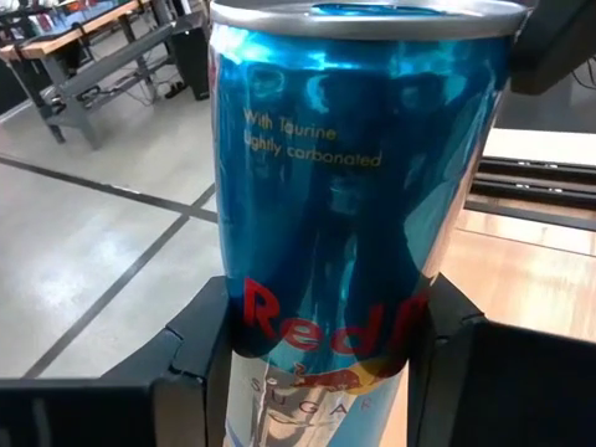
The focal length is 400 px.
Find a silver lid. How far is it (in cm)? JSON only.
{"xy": [340, 19], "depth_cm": 5.4}
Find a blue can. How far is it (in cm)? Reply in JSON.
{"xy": [359, 82], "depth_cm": 5.5}
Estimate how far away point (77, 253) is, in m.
2.239
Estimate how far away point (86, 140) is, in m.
3.488
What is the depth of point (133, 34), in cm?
377.9
